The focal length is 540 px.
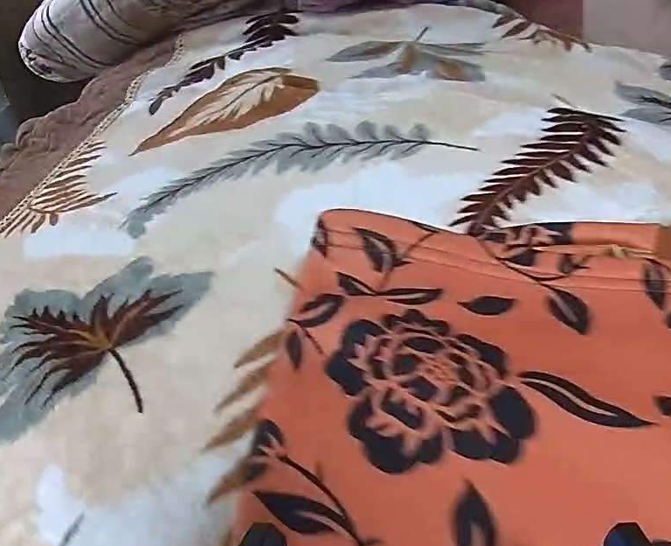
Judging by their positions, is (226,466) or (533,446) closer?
(533,446)

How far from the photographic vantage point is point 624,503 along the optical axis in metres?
0.141

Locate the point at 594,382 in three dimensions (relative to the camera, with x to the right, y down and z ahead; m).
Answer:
(0.096, 0.039, 0.180)

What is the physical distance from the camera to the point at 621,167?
337 millimetres

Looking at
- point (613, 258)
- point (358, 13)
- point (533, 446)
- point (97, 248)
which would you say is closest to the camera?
point (533, 446)

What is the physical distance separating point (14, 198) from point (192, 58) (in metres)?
0.260

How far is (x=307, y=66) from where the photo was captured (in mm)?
513

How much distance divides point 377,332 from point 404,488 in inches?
2.62

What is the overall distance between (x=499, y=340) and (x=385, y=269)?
62 mm

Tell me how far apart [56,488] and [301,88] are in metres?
0.377

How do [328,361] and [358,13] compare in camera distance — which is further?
[358,13]

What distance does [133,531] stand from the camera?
0.606ft

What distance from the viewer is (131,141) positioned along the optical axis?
47.4cm

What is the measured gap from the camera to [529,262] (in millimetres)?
241

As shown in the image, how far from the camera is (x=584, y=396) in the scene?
17.5cm

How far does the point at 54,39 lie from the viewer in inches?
23.69

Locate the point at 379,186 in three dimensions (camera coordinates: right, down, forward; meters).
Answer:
(0.027, -0.055, 0.341)

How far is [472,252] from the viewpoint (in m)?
0.246

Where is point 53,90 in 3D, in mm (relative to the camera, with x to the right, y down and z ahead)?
(-439, -298, 716)

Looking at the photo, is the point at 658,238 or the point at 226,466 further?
the point at 658,238

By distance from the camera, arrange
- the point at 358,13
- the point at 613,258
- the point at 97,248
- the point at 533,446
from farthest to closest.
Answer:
the point at 358,13, the point at 97,248, the point at 613,258, the point at 533,446

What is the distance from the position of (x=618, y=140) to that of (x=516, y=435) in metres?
0.292

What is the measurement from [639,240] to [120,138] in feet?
1.484
